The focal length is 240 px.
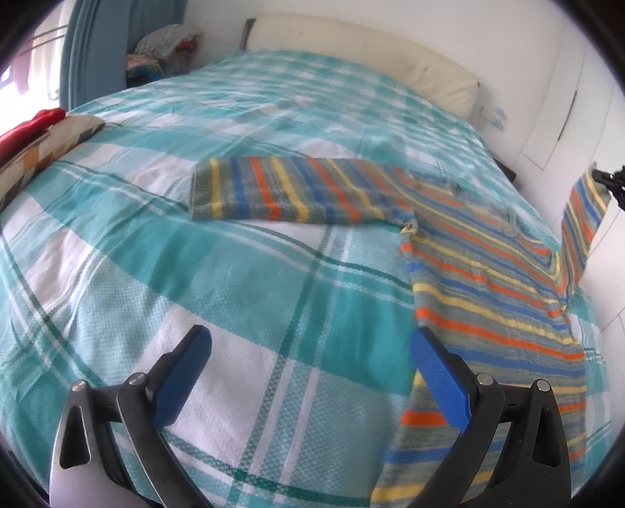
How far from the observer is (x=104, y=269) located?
136 mm

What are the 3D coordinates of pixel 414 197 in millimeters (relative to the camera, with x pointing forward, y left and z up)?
(310, -148, 87)

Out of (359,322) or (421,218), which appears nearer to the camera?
(359,322)

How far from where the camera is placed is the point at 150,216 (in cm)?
18.3

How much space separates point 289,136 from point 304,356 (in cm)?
34.2

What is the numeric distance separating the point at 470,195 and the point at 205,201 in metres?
0.441

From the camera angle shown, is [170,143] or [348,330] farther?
[170,143]

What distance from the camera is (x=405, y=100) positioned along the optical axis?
3.407 feet

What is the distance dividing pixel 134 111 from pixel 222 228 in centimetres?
54.2

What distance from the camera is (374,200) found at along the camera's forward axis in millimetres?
271

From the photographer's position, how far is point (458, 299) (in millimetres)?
193

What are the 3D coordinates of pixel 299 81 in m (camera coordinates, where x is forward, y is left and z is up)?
(0.981, 0.052, 0.898)

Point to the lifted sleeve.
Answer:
[582,219]

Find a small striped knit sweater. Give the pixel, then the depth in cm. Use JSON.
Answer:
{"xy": [488, 297], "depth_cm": 20.5}

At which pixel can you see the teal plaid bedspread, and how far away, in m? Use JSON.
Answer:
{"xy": [234, 274], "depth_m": 0.166}

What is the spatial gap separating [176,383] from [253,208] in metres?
0.176

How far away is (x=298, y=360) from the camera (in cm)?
13.5

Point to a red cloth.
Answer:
[39,124]

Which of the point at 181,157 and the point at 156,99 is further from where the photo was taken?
the point at 156,99

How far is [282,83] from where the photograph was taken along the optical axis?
2.942 ft

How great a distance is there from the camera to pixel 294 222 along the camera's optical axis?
0.732 ft
